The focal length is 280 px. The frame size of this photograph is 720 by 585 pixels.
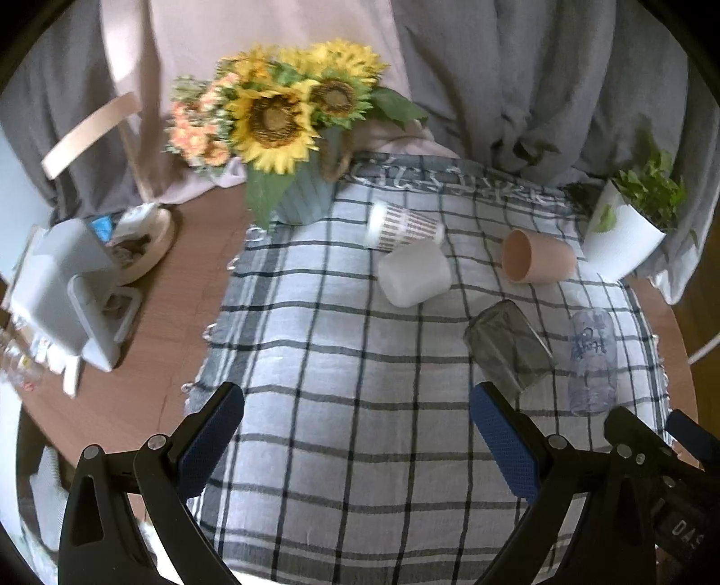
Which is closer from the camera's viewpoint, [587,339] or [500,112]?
[587,339]

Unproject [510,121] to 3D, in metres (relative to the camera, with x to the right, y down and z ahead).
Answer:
(0.260, -0.311, 0.336)

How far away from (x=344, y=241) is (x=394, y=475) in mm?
307

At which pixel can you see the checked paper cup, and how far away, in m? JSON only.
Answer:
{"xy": [401, 225], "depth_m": 0.327}

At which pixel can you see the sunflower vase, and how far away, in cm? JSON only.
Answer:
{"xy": [306, 198], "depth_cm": 36.9}

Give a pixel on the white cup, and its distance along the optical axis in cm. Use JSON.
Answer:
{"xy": [416, 273], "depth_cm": 28.7}

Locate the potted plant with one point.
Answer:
[630, 230]

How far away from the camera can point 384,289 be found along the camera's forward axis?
32.3 cm

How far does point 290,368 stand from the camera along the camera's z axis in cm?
28.7

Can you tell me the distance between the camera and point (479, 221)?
0.414 m

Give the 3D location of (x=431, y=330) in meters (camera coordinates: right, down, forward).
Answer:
(0.086, 0.029, 0.310)

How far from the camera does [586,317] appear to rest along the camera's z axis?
24.9cm

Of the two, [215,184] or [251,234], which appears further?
[215,184]

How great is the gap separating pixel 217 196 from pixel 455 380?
0.542 m

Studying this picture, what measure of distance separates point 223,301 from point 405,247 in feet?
0.791

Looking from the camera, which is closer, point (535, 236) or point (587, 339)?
point (587, 339)

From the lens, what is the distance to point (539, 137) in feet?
1.077

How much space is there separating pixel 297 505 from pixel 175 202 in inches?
23.80

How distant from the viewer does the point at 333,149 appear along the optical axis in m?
0.316

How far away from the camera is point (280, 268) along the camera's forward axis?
1.197 feet

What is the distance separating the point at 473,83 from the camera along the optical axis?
28.7 cm
